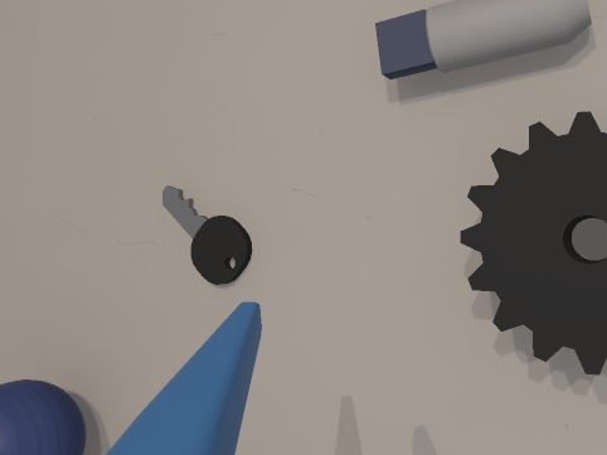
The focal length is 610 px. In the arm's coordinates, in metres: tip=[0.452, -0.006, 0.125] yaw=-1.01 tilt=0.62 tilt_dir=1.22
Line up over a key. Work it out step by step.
Key: at (210, 240)
Going straight down, the gripper lands at: (522, 291)
Error right in the picture ≈ -0.098 m
Error up in the picture ≈ 0.015 m
Picture right, in the arm's axes = (cos(yaw), sin(yaw)) = (cos(-1.01), sin(-1.01)) = (0.532, -0.847)
Picture up, in the arm's axes = (-sin(yaw), cos(yaw)) = (0.847, 0.532)
Move = error right × picture right + error up × picture up = -0.098 × (0.532, -0.847) + 0.015 × (0.847, 0.532) = (-0.039, 0.091) m
Target = tip + move = (0.452, -0.006) + (-0.039, 0.091) = (0.413, 0.085) m
Distance to move = √((-0.039)² + 0.091²) = 0.099 m
Lined up already (within 0.02 m)? 0.099 ≥ 0.02, so no
